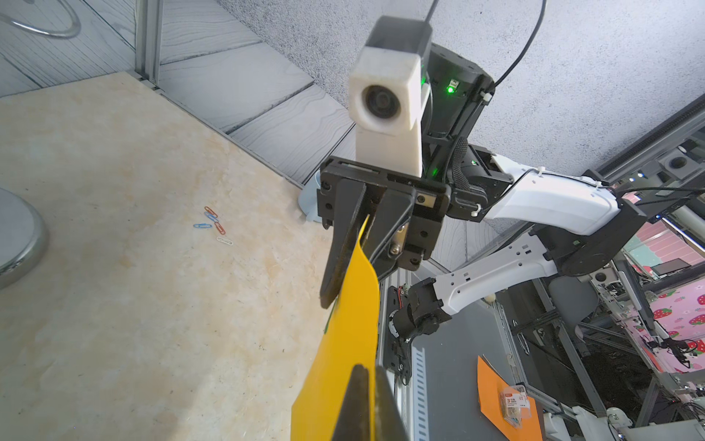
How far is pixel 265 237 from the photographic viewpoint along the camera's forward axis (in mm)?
506

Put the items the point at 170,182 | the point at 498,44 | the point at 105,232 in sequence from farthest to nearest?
the point at 498,44, the point at 170,182, the point at 105,232

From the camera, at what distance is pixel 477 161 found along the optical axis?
0.891 ft

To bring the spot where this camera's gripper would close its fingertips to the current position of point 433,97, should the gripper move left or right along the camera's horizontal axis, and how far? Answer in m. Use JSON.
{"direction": "right", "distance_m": 0.056}

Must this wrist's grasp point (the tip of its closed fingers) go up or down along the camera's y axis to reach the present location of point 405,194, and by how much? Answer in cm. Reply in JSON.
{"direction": "up", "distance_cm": 7.5}

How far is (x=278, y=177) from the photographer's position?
629 millimetres

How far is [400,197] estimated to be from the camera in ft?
0.54

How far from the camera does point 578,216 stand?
0.33 m

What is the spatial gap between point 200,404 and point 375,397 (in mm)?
347

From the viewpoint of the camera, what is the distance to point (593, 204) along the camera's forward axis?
31.7cm

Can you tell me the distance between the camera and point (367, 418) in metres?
0.07

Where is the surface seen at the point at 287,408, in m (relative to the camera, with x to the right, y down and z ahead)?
(-0.109, 0.240, 0.362)

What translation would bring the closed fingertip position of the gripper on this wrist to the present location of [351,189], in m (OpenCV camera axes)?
(-0.007, -0.079, 0.074)

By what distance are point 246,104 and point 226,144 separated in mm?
114

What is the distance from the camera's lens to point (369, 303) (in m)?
0.10

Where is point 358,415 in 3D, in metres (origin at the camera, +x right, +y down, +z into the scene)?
(-0.001, 0.047, 0.068)

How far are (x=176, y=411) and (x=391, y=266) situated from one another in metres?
0.32

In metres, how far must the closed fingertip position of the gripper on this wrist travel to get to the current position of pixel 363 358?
0.005

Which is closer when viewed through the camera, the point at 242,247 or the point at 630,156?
the point at 242,247

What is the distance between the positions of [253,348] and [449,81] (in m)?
0.41

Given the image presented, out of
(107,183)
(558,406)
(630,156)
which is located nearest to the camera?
(107,183)

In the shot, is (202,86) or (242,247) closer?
(242,247)

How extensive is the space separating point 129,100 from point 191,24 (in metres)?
0.21

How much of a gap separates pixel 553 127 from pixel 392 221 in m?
0.64

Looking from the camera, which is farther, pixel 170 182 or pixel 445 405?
pixel 445 405

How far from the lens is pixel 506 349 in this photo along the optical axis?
831mm

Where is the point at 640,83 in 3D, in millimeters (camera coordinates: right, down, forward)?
(572, -290, 504)
